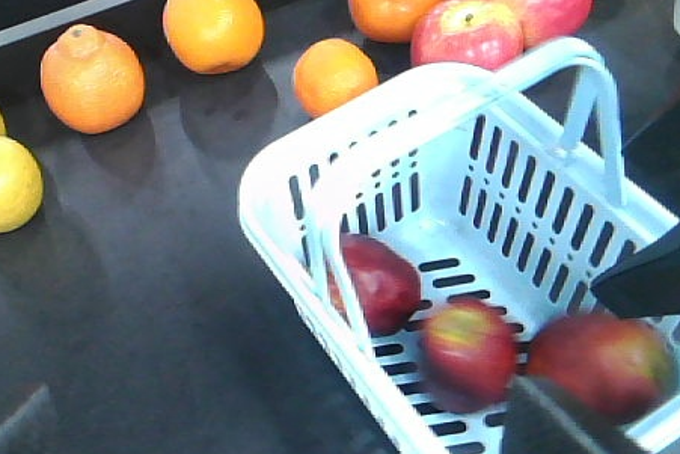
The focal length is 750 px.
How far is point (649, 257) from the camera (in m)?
0.290
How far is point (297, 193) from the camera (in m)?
0.530
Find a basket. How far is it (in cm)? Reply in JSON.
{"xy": [447, 165], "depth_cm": 55.9}
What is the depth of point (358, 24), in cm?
72.5
